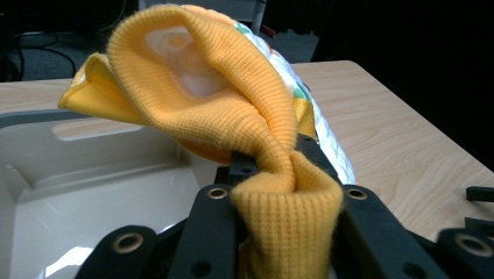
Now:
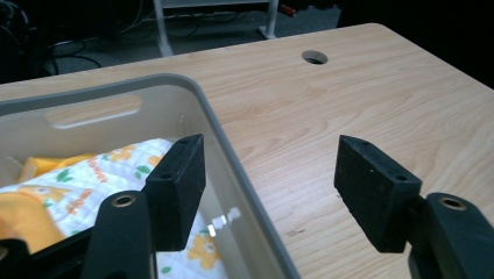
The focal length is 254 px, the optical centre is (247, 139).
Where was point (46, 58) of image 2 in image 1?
[10, 47]
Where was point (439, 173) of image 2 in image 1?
[399, 202]
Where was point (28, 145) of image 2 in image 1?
[30, 155]
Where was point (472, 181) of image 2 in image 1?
[424, 211]
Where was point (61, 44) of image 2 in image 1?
[29, 34]
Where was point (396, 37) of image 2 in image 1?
[368, 76]
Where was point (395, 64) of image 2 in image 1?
[366, 101]
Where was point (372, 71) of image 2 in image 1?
[347, 105]
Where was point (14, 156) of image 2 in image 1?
[13, 165]
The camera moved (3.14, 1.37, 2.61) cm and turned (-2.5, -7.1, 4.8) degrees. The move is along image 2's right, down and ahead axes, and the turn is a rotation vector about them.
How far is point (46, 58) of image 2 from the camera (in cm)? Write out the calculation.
Match in image 1: (10, 47)
Lens distortion: small
Corrected for the turn = (10, 47) rotated by (2.5, 7.1, -4.8) degrees = (54, 62)
Parallax in x = 54 - 46 = 8 px, too small to triangulate
Depth: about 140.7 cm
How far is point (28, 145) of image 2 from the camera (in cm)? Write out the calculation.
Match in image 1: (30, 155)
Lens distortion: small
Corrected for the turn = (30, 155) rotated by (2.5, 7.1, -4.8) degrees = (81, 158)
Parallax in x = 81 - 28 = 53 px
Pixels from centre = 81 - 247 = -166 px
Depth = (focal length * move right - pixels from centre * move ahead) / parallax = (254 * 3.14 - (-166) * 2.61) / 53 = (797.56 - (-433.26)) / 53 = 1230.82 / 53 = 23.2 cm
